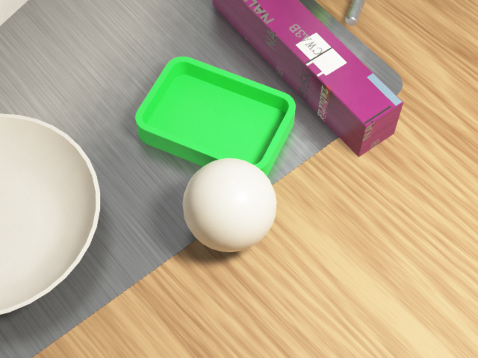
I need to know: is the tray seen at (214, 115) nearer the camera than the ball seen at (229, 205) is? (Y/N)
N
Identify whichever of the spot at (426, 232) and the spot at (434, 5) lies farther from the camera.
spot at (434, 5)
distance camera the spot at (215, 221)
Report lengths in cm.
55.8
Range to the spot at (94, 190)? Report lengths in cm.
59.8
How far back from the lens is the spot at (10, 209)? Report lengths in cm.
61.9
In this image, is the spot at (274, 7) over 90 cm away from the camera? (Y/N)
N
Checking: how far is the spot at (157, 139) from my camera right now? Report lengths in cm.
63.9
Could you work out the distance between the spot at (10, 209) and the spot at (274, 7)? Report lengths in cm.
26.1
